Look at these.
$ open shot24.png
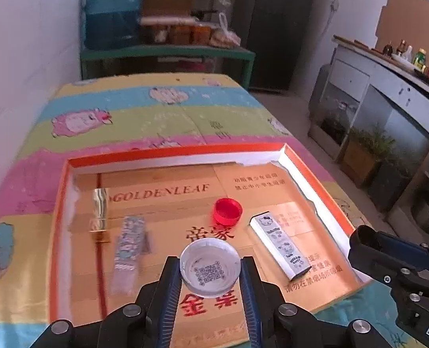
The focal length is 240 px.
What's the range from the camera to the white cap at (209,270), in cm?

Somewhere near 11.4 cm.

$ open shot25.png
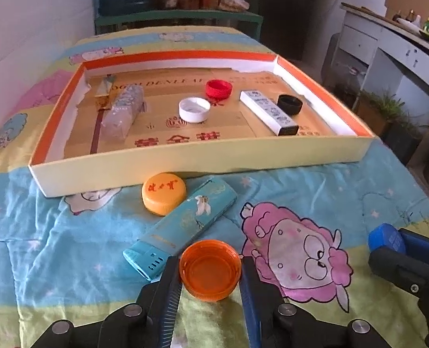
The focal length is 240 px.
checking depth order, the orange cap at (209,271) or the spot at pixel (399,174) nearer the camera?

The orange cap at (209,271), I think.

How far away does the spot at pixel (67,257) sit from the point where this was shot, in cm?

I'd say 12.3 cm.

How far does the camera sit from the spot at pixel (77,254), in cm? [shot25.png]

12.7 cm, roughly.

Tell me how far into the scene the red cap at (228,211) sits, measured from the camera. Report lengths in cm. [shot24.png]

Somewhere near 26.1 cm.

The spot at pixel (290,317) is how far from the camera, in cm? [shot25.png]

Estimated at 6.7 cm.

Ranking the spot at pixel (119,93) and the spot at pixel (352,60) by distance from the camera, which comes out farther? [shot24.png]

It would be the spot at pixel (352,60).

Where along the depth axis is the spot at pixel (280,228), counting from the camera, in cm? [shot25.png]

That's 15.5 cm.

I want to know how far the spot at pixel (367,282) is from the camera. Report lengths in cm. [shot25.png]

Close to 13.0 cm.

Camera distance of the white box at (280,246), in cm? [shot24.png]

The depth is 22.7 cm.

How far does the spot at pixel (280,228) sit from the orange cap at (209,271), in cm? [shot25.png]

My estimate is 6.4 cm.

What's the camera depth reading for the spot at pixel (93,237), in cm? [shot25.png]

About 13.6 cm.

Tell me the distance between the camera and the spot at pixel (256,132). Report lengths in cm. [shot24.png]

Roughly 43.7 cm from the viewpoint.

